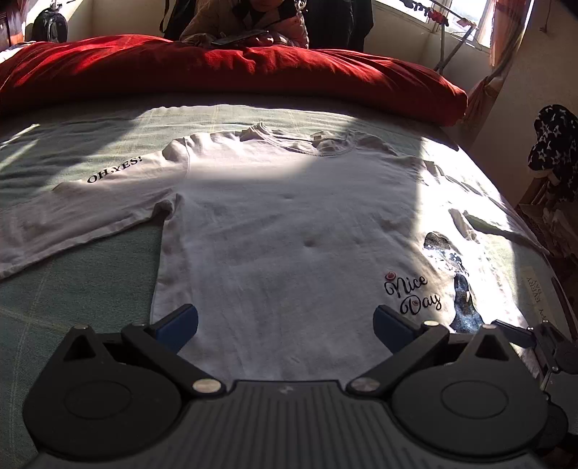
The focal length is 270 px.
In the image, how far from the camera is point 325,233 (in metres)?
0.295

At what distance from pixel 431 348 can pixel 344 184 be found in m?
0.317

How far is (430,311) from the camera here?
25.1 centimetres

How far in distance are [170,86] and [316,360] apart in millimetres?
631

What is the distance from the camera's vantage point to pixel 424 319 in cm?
24.3

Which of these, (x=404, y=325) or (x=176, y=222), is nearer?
(x=404, y=325)

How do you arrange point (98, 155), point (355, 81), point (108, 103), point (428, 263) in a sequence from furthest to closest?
1. point (355, 81)
2. point (108, 103)
3. point (98, 155)
4. point (428, 263)

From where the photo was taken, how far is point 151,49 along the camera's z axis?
488mm

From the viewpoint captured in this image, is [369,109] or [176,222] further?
[369,109]

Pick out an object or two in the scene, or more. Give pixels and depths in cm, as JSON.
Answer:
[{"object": "thick red duvet", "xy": [252, 72], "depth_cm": 53.8}, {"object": "white T-shirt", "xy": [289, 216], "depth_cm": 30.2}, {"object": "green bed sheet", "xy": [72, 288], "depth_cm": 19.5}]

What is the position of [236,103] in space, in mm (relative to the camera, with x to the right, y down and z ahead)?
(-109, -308, 529)

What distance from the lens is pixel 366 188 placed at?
36.9 centimetres

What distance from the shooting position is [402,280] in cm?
27.1

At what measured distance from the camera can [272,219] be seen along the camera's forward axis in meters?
0.296

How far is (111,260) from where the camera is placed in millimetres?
225

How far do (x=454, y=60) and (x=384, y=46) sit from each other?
664 mm

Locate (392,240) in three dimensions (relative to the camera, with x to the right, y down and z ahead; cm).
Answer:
(12.9, -0.4, 31.1)

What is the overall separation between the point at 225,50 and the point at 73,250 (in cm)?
59.6
